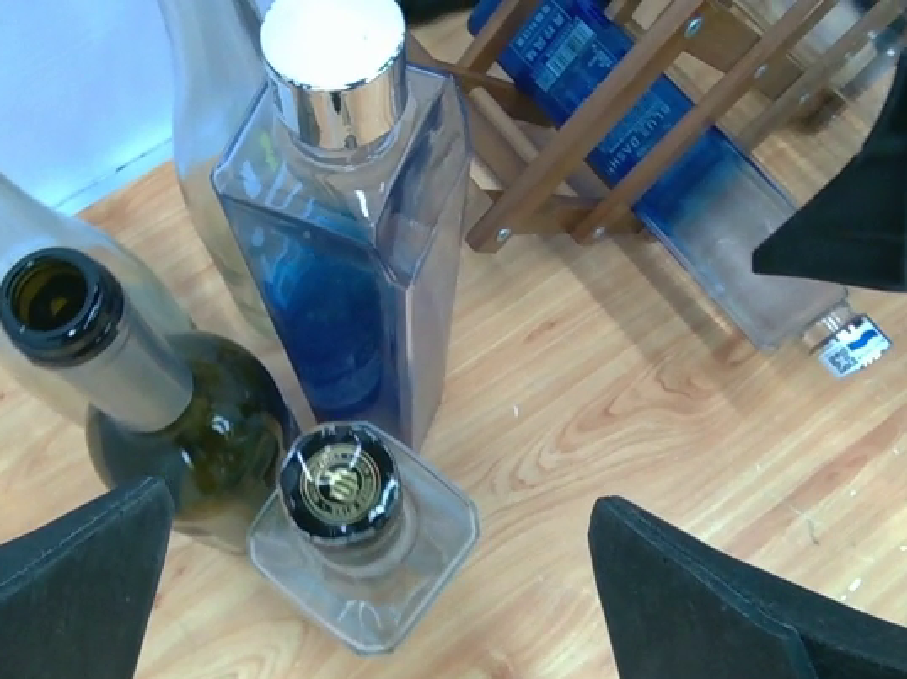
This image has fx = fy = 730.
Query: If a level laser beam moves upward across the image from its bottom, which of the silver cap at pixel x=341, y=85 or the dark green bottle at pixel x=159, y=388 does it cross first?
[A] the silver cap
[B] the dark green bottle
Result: B
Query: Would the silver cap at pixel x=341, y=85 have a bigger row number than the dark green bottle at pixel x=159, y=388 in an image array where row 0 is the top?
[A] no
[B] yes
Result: A
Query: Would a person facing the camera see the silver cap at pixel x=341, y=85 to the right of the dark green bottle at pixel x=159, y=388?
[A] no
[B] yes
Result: A
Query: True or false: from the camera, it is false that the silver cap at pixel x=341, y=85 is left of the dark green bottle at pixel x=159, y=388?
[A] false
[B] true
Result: B
